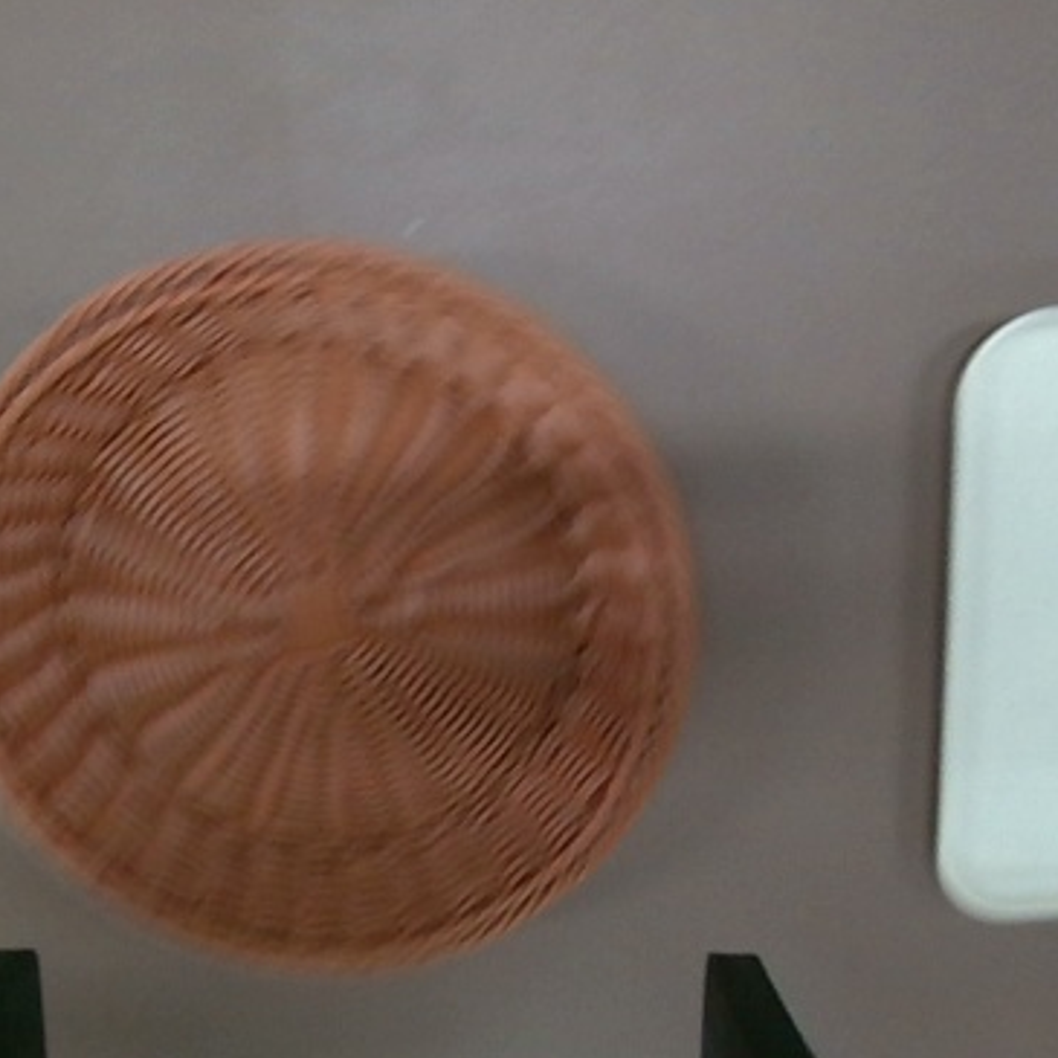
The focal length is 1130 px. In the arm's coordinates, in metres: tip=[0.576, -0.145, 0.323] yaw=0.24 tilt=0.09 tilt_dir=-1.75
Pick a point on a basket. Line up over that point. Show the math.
Basket: pixel (305, 607)
Where the gripper would land: (460, 548)
Offset right in the picture ≈ -0.066 m
Offset up in the picture ≈ -0.026 m
Picture right, in the arm's axes = (cos(yaw), sin(yaw)) = (cos(0.24), sin(0.24)) = (0.971, 0.238)
Picture up, in the arm's axes = (-sin(yaw), cos(yaw)) = (-0.238, 0.971)
Move = offset right * picture right + offset up * picture up = -0.066 * (0.971, 0.238) + (-0.026) * (-0.238, 0.971) = (-0.058, -0.041) m
Target = tip + move = (0.576, -0.145) + (-0.058, -0.041) = (0.518, -0.186) m
Length of the move = sqrt((-0.058)^2 + (-0.041)^2) = 0.071 m
Lined up to begin with (within 0.02 m)? 0.071 >= 0.02, so no
